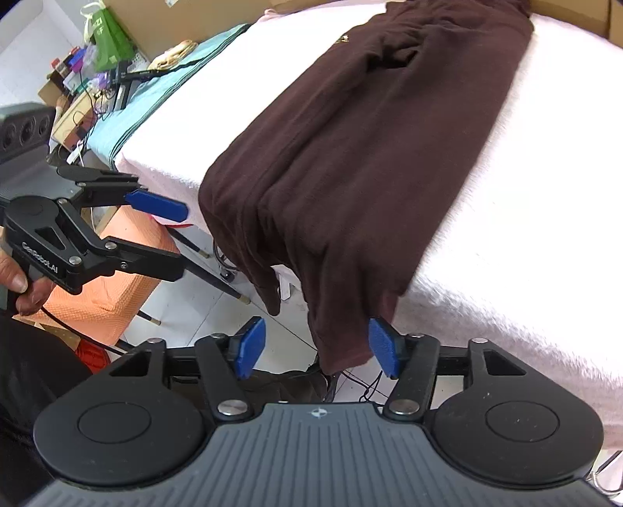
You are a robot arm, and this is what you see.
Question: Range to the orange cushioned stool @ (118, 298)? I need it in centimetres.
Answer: Somewhere near 60.0 cm.

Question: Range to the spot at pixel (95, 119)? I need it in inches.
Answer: Its depth is about 37.8 in.

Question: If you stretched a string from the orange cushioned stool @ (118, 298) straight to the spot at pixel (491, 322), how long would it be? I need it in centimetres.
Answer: Just about 75.8 cm.

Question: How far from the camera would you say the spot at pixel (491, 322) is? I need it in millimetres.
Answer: That's 115 mm.

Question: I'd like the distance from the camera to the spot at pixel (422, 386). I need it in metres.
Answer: Roughly 0.067 m.

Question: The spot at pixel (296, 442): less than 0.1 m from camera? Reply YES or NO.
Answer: YES

